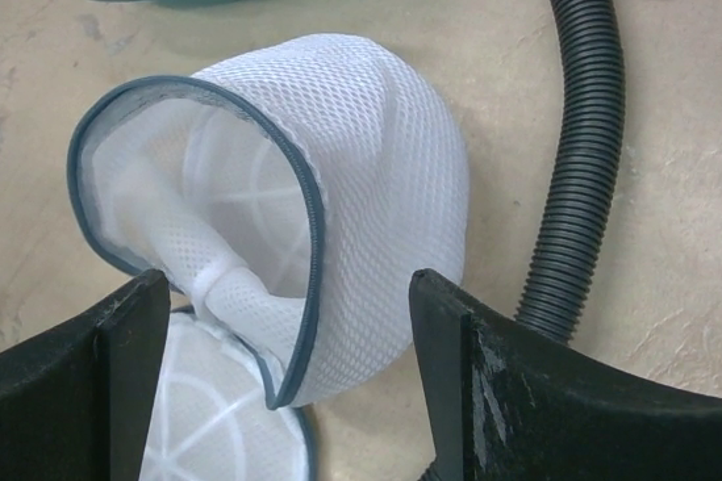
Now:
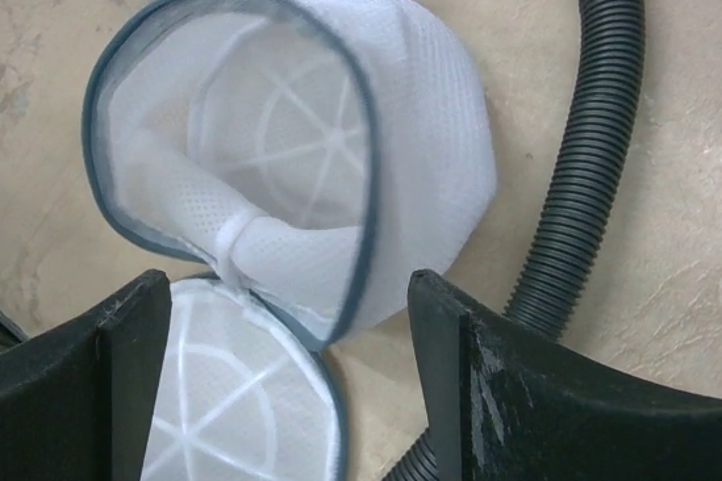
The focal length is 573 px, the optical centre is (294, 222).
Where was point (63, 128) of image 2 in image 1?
[42, 166]
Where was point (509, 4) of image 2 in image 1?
[492, 52]
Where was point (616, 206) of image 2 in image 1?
[602, 255]
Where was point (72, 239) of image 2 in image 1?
[55, 282]
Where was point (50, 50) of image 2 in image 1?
[25, 85]
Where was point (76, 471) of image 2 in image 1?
on the gripper
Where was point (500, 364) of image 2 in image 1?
on the gripper
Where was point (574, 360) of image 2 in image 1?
on the gripper
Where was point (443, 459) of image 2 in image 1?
on the gripper
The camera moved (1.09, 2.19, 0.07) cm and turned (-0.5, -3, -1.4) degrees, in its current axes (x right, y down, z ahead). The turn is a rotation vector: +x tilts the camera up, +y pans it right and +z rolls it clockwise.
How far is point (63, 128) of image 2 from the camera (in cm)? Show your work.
Same point in image 1: (42, 166)
Lens distortion: small
Corrected for the turn = (42, 166) rotated by (0.5, 3, 1.4) degrees = (78, 157)
Shift in y = 157 - 128 = 29 px
Pixels from centre = 157 - 222 = -65 px
Depth = (focal length · move down - pixels from centre · move ahead) / shift = (573 · 2.19 - (-65) · 0.07) / 29 = (1254.87 - (-4.55)) / 29 = 1259.42 / 29 = 43.4 cm
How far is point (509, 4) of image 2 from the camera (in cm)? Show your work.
Same point in image 1: (492, 52)
Lens distortion: small
Corrected for the turn = (492, 52) rotated by (0.5, 3, 1.4) degrees = (531, 48)
Shift in y = 48 - 4 = 44 px
Pixels from centre = 48 - 222 = -174 px
Depth = (focal length · move down - pixels from centre · move ahead) / shift = (573 · 2.19 - (-174) · 0.07) / 44 = (1254.87 - (-12.18)) / 44 = 1267.05 / 44 = 28.8 cm
